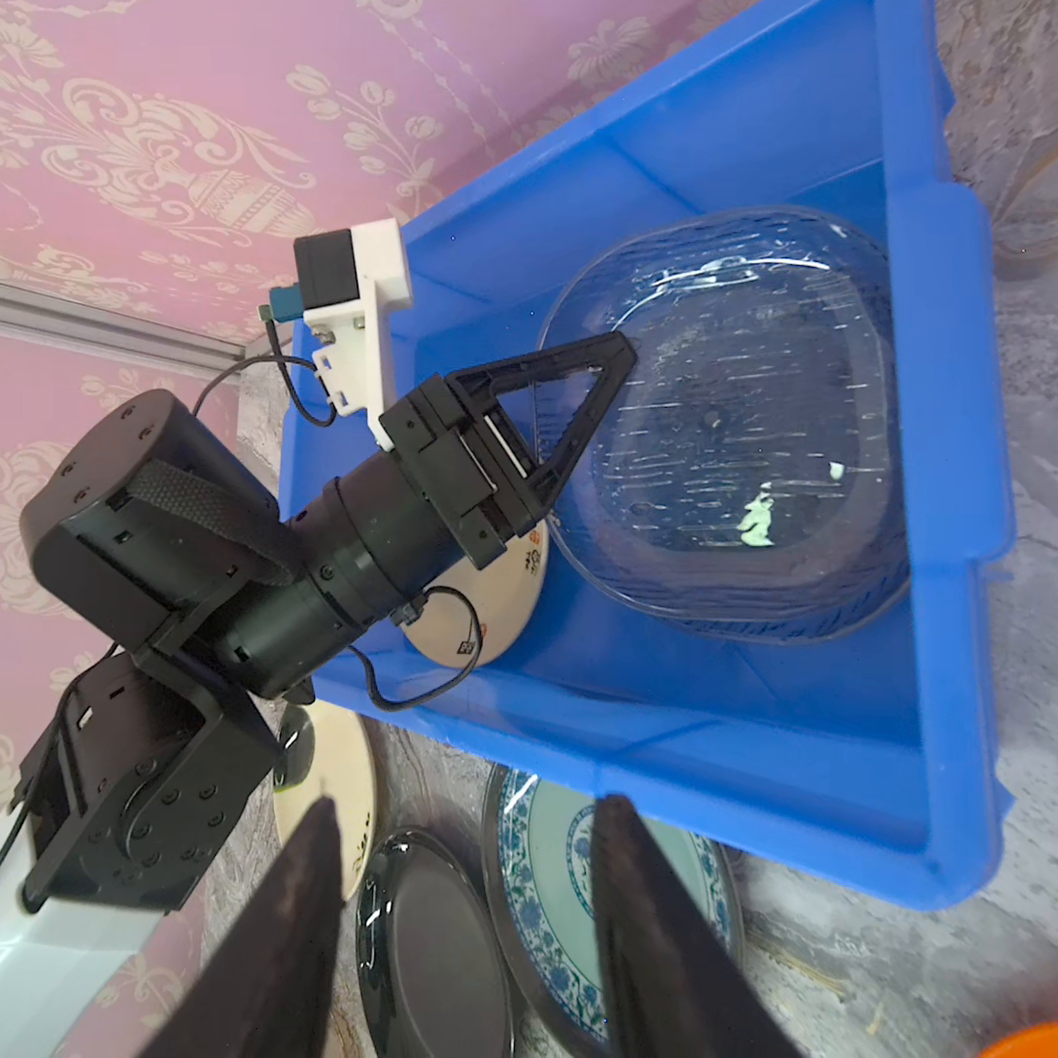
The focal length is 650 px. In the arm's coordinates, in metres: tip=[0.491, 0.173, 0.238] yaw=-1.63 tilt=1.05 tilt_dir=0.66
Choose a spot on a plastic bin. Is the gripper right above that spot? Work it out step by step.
Plastic bin: at (720, 724)
Going straight down, the gripper lands at: (924, 726)
Error right in the picture ~ -0.066 m
Error up in the picture ~ -0.004 m
Picture right, in the arm's axes = (cos(yaw), sin(yaw)) = (cos(-1.63), sin(-1.63)) = (-0.059, -0.998)
Picture up, in the arm's axes = (-sin(yaw), cos(yaw)) = (0.998, -0.059)
Move = error right * picture right + error up * picture up = -0.066 * (-0.059, -0.998) + (-0.004) * (0.998, -0.059) = (0.000, 0.066) m
Goal = tip + move = (0.491, 0.173) + (0.000, 0.066) = (0.491, 0.239) m
Length of the move = sqrt(0.000**2 + 0.066**2) = 0.066 m
Lined up (within 0.02 m)? 0.066 >= 0.02, so no
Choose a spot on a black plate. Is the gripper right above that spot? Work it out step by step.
Black plate: at (434, 982)
Going straight down, the gripper lands at: (924, 726)
Error right in the picture ~ -0.277 m
Error up in the picture ~ -0.163 m
Picture right, in the arm's axes = (cos(yaw), sin(yaw)) = (cos(-1.63), sin(-1.63)) = (-0.059, -0.998)
Picture up, in the arm's axes = (-sin(yaw), cos(yaw)) = (0.998, -0.059)
Move = error right * picture right + error up * picture up = -0.277 * (-0.059, -0.998) + (-0.163) * (0.998, -0.059) = (-0.146, 0.286) m
Goal = tip + move = (0.491, 0.173) + (-0.146, 0.286) = (0.345, 0.459) m
Length of the move = sqrt((-0.146)**2 + 0.286**2) = 0.321 m
Lined up (within 0.02 m)? 0.321 >= 0.02, so no
